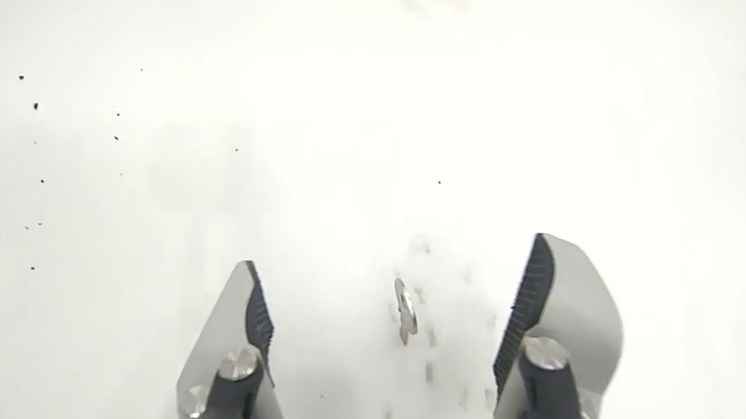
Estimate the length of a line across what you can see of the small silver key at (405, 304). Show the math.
Real size: about 2.2 cm
Opposite edges: (402, 280), (409, 337)
Size in pixels = sqrt((409 - 402)^2 + (337 - 280)^2) = 57 px
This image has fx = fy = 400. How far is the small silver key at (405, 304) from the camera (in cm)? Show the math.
Distance from the camera = focal length * real size / size in pixels = 400 * 2.2 / 57 = 15.4 cm
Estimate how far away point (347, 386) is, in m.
0.146
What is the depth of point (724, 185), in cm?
18.2
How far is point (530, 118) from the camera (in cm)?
18.6
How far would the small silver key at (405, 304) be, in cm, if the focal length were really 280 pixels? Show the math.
Distance from the camera = focal length * real size / size in pixels = 280 * 2.2 / 57 = 10.8 cm
